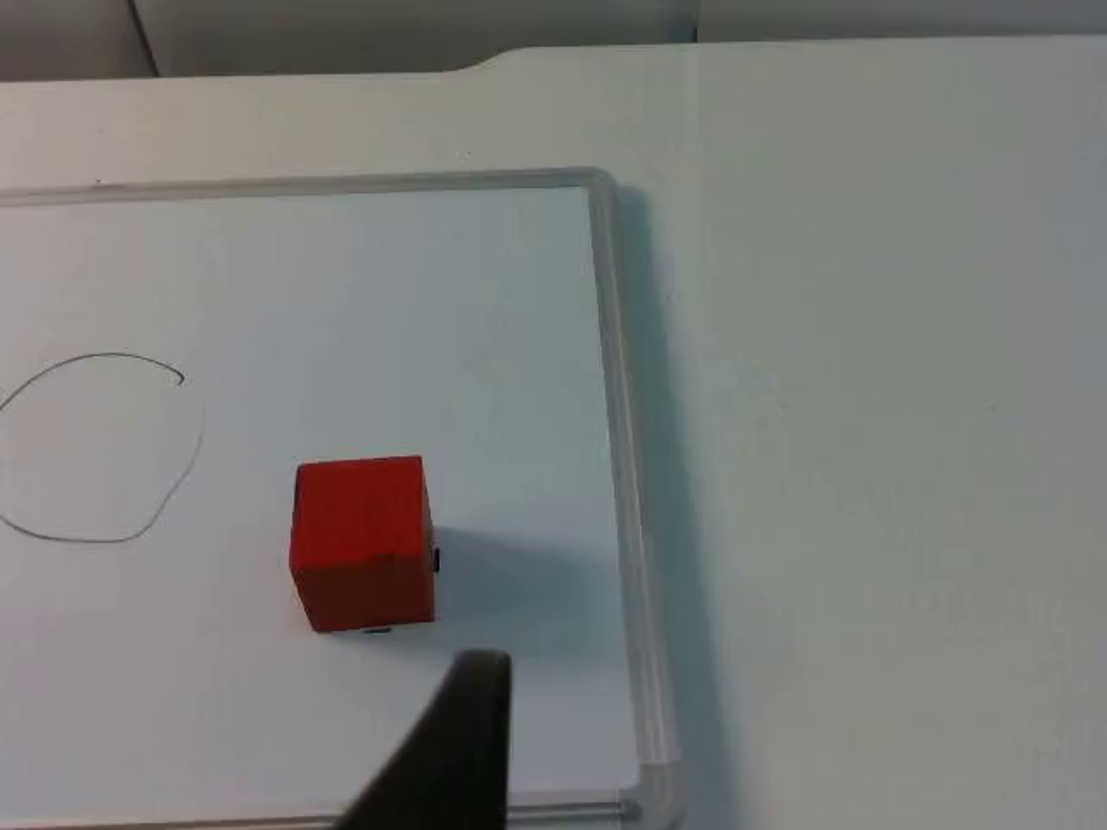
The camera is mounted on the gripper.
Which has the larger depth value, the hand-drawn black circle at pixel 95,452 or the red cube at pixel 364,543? The hand-drawn black circle.
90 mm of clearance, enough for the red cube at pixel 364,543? yep
